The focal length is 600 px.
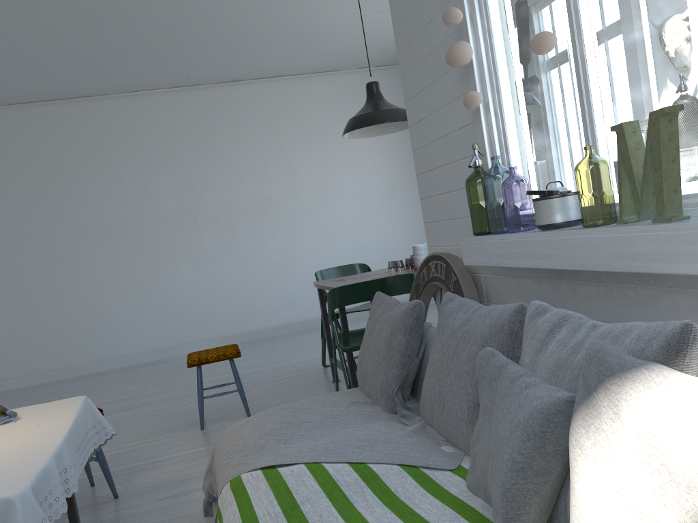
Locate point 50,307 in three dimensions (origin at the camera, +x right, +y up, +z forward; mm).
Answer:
(-3988, -468, 8064)

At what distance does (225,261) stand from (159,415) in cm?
352

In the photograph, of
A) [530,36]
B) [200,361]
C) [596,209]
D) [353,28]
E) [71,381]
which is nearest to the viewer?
[530,36]

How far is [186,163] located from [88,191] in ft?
4.38

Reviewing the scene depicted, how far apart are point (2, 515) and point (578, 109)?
2.37 meters

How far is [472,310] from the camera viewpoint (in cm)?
226

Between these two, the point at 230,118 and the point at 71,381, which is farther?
the point at 230,118

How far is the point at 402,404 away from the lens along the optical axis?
254cm

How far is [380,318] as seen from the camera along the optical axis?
9.62 ft

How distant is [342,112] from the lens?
8.94 meters

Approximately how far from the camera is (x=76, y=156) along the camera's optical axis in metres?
8.09

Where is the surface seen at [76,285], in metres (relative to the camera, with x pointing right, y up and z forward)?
(-3.68, -0.18, 8.14)

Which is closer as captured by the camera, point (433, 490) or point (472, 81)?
point (433, 490)

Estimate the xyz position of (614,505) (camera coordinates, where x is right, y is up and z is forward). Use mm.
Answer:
(501, -441, 1141)

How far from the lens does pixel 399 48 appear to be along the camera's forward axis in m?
3.61

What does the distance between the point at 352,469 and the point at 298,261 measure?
22.6 ft

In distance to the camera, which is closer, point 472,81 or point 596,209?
point 472,81

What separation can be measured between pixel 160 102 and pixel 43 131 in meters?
1.55

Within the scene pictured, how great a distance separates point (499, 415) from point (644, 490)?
528 mm

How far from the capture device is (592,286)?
7.28ft

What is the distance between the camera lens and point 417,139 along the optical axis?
3.59 m

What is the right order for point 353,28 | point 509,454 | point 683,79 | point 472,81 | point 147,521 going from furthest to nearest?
point 353,28 > point 147,521 > point 472,81 > point 683,79 > point 509,454

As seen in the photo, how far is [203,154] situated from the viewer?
8.48m
